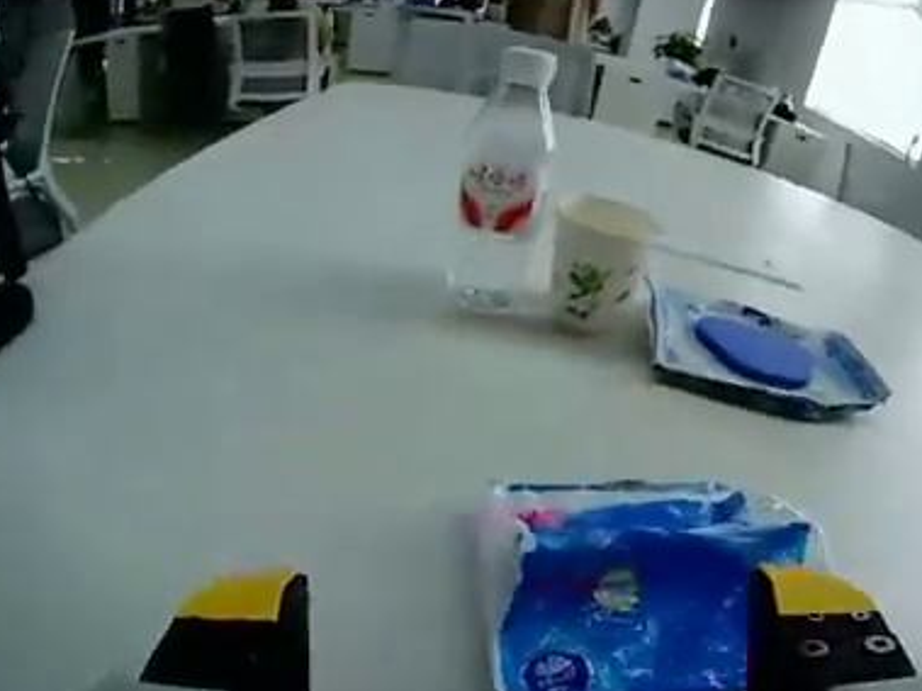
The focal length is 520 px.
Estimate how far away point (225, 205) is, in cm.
41.2
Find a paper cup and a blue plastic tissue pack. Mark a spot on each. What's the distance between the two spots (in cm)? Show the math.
Paper cup: at (602, 234), depth ≈ 30.5 cm
Blue plastic tissue pack: at (614, 582), depth ≈ 17.5 cm
Offset across the image ≈ 15.6 cm
Depth offset = 30.5 - 17.5 = 13.0 cm
Total distance = √(offset across the image² + depth offset²) = √(15.6² + 13.0²) = 20.3 cm
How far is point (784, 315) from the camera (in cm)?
46.1
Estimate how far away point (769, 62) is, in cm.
426.9
